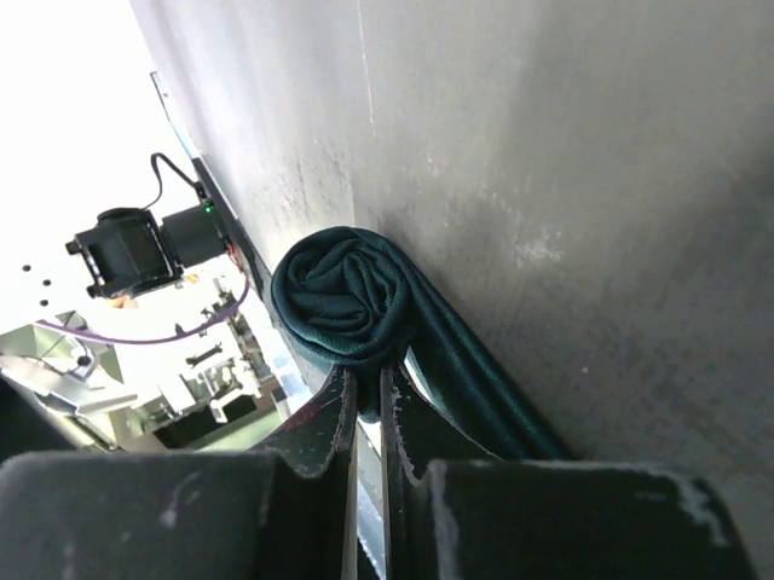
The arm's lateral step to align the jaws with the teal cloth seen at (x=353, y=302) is 0.005 m to the left.
